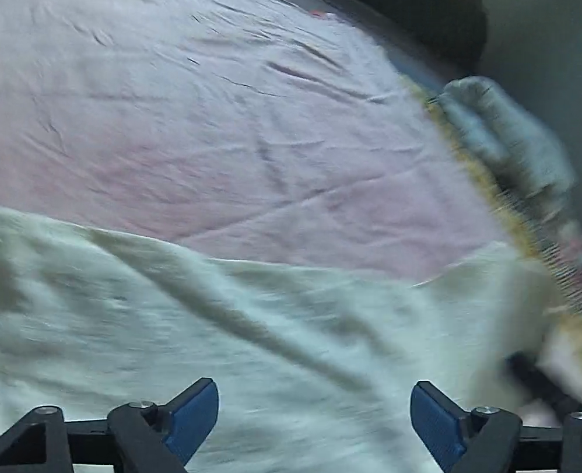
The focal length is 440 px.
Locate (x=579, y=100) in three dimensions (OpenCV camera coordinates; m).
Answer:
(1.252, -0.644, 1.555)

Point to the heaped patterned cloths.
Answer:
(548, 220)

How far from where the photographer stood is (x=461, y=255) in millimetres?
460

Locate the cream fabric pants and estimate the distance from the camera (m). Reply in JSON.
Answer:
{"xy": [105, 337], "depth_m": 0.177}

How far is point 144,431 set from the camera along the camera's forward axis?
8.3 centimetres

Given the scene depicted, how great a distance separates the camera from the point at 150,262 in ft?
0.71

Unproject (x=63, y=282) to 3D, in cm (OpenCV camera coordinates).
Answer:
(-10.2, 1.8, 17.5)

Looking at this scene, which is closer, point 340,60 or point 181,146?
point 181,146

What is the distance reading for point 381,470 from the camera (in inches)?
8.58

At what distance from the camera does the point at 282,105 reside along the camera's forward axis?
0.44 meters

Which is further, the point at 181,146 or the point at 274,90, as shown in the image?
the point at 274,90

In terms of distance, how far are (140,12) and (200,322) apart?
36.4cm

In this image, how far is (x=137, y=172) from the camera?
0.26 meters

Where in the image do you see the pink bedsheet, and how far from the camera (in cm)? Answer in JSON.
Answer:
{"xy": [123, 86], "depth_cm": 30.7}

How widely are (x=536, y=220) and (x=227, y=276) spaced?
910 millimetres

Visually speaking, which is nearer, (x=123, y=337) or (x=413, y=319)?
(x=123, y=337)

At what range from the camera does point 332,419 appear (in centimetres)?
22.5

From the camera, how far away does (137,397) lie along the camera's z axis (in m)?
0.17

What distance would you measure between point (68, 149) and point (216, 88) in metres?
0.18

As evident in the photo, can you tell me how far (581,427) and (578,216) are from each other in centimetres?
186.0
